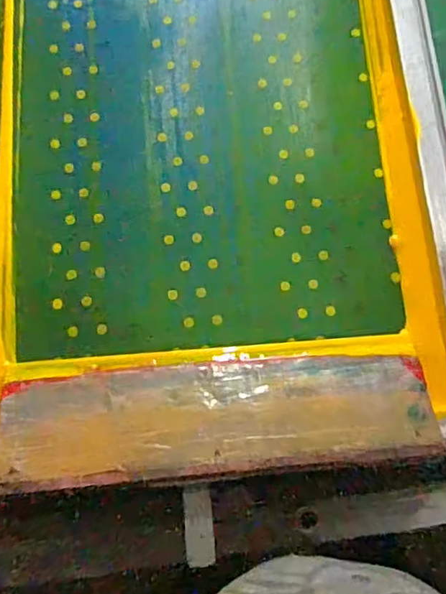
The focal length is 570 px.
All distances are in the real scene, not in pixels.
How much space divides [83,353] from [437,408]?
0.336 metres

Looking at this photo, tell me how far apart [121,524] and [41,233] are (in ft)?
0.935

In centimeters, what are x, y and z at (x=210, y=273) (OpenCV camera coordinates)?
(-1.3, -2.5, 57.6)

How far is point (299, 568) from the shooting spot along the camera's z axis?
0.477m

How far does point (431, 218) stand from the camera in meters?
0.564

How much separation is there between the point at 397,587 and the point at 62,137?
0.506 metres

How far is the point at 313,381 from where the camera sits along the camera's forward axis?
0.538 m

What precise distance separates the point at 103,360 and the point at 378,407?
0.834ft

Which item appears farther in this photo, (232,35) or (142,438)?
(232,35)

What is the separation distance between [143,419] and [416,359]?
258mm

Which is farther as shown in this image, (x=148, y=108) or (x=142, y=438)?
(x=148, y=108)

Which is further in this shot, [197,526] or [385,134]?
[385,134]

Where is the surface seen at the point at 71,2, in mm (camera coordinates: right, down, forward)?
(-173, -337, 622)

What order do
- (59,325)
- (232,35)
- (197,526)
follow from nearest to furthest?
(197,526), (59,325), (232,35)

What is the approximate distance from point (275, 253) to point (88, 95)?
0.872ft

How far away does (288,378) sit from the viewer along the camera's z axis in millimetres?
538

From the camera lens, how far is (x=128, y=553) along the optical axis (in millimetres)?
474

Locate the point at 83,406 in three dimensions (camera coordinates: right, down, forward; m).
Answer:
(-0.124, 0.096, 0.515)

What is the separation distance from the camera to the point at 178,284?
572 mm

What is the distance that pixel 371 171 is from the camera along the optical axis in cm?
60.0

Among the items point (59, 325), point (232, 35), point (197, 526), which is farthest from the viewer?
point (232, 35)

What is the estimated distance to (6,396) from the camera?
20.63 inches

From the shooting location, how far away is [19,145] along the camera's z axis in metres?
0.589
